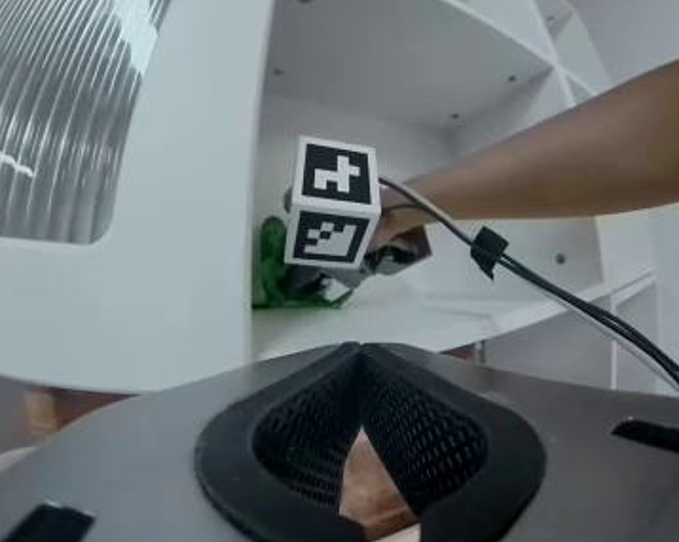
Give the 3D distance separating the surface at [207, 366] and the cloth located at [275, 270]. Answer: I get 20.5 cm.
Which is the far one, the surface at [245, 203] or the cloth located at [275, 270]? Answer: Probably the cloth located at [275, 270].
What's the distance between the surface at [245, 203] and the surface at [450, 175]? Answer: About 16.5 cm.
If I'm looking through this camera, how far away is the surface at [207, 366]? Answer: Looks like 11.4 cm.
How much farther off is the surface at [568, 378] than the surface at [590, 277]? Answer: I'd say 4.6 cm.
The surface at [590, 277] to the surface at [188, 91], how far? Answer: It comes to 44.7 cm.
Is the surface at [450, 175] set back farther from the camera than the surface at [188, 91]? Answer: yes
